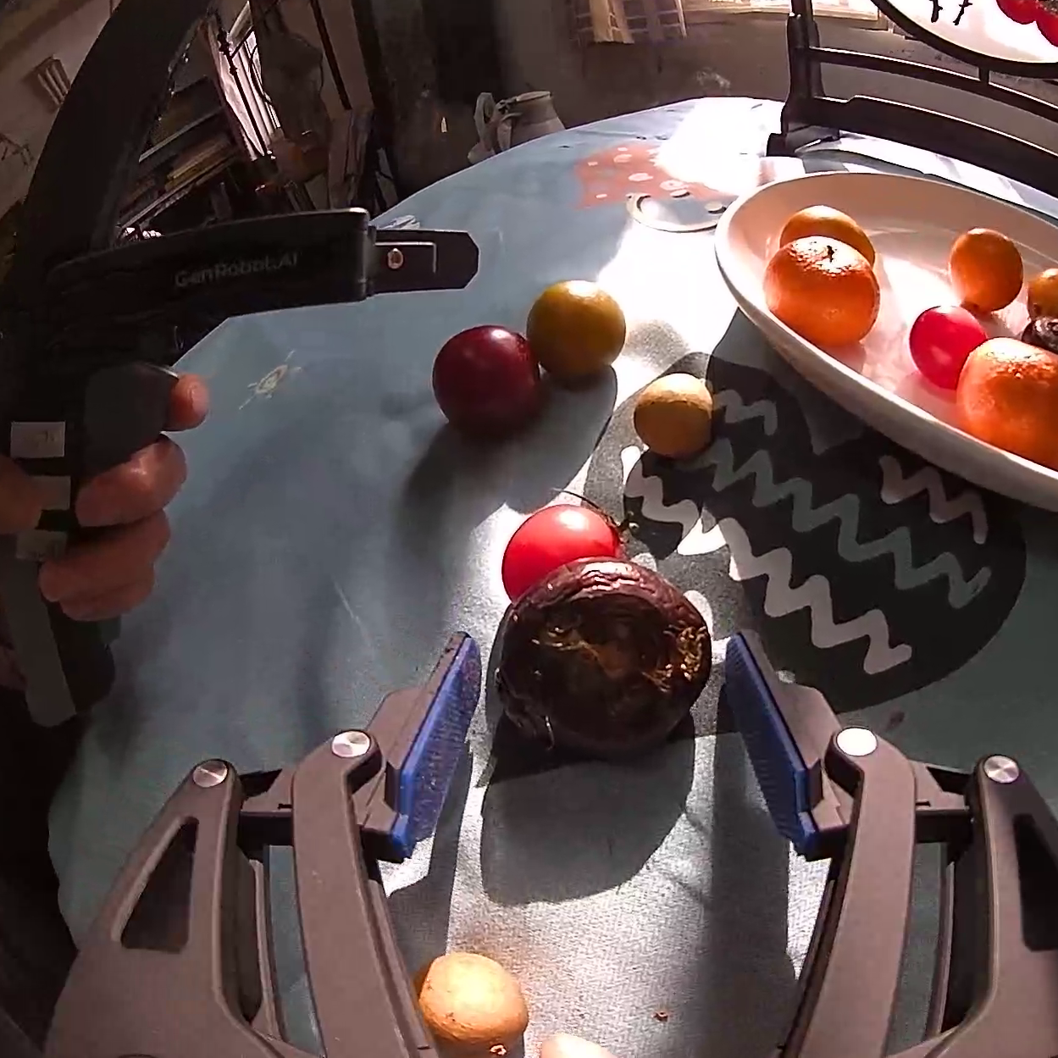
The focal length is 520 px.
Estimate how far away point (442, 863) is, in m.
0.10
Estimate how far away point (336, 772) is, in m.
0.07
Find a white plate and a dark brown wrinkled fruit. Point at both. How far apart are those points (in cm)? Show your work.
White plate: pixel (911, 218), depth: about 23.2 cm
Dark brown wrinkled fruit: pixel (606, 654), depth: about 10.1 cm
Offset across the image: about 26.7 cm
Depth offset = 23.2 - 10.1 = 13.1 cm
Total distance = sqrt(offset across the image^2 + depth offset^2) = sqrt(26.7^2 + 13.1^2) = 29.7 cm
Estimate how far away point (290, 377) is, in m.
0.25
